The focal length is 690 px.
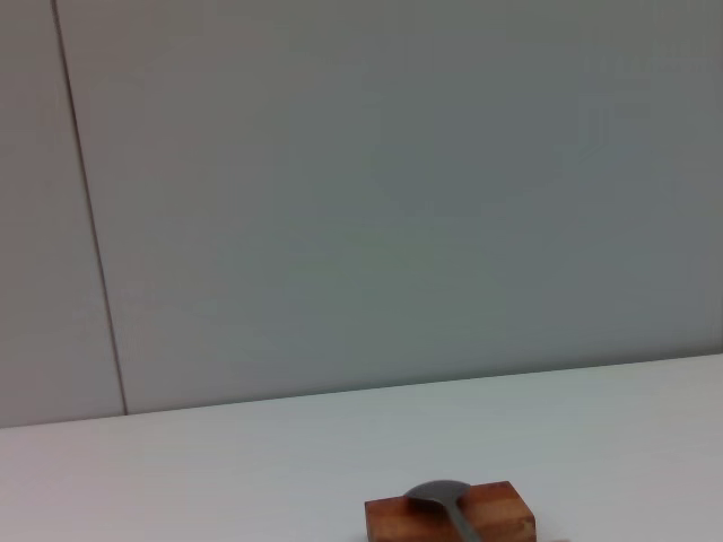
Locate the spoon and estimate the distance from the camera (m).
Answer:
(443, 497), 0.263 m

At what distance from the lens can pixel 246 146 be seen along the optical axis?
42.5 cm

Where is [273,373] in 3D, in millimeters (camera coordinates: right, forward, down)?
(-53, 459, 66)

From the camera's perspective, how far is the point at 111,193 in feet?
1.40

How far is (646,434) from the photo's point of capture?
13.90 inches

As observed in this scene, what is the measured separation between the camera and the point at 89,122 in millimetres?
417

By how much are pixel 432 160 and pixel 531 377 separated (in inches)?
6.14

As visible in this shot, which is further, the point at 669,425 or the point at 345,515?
the point at 669,425

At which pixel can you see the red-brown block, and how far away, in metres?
(497, 518), 0.254 metres

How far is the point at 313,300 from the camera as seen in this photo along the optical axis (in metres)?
0.45

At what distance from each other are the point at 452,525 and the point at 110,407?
11.25 inches

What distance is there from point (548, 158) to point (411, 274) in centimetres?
11.2

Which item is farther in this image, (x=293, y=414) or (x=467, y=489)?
(x=293, y=414)

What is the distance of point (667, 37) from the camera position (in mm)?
419

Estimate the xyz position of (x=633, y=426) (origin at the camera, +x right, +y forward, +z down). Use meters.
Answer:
(0.146, 0.364, 0.080)

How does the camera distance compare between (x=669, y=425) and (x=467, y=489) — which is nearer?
(x=467, y=489)

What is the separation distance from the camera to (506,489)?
0.892 ft

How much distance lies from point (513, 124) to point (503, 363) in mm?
156

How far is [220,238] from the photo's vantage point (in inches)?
17.21
